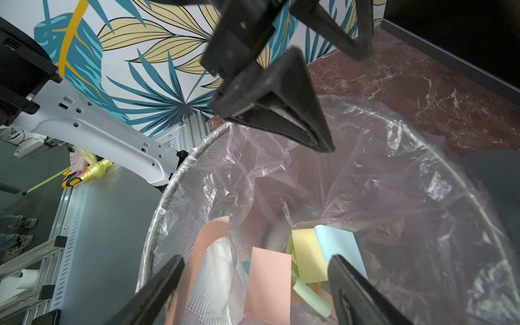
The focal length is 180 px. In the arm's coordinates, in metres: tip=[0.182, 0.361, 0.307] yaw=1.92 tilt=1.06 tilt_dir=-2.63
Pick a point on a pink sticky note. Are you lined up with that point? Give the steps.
Pink sticky note: pixel (270, 280)
Spot straight below the gripper: (293, 276)
Gap right in the picture ~ -0.025 m
Gap up in the picture ~ -0.006 m
Picture right, in the arm's axes = (cos(yaw), sin(yaw)) = (cos(1.92), sin(1.92)) = (-0.342, 0.940)
Picture up, in the arm's axes = (-sin(yaw), cos(yaw)) = (-0.940, -0.342)
Move = gap right * picture right + gap up * picture up = -0.025 * (-0.342, 0.940) + (-0.006) * (-0.940, -0.342) = (0.014, -0.021) m
Goal = tip + move = (0.182, 0.361) + (0.014, -0.021) = (0.196, 0.340) m
Length of the move = sqrt(0.014**2 + (-0.021)**2) = 0.025 m
Lined up (within 0.02 m)? 0.025 >= 0.02, so no
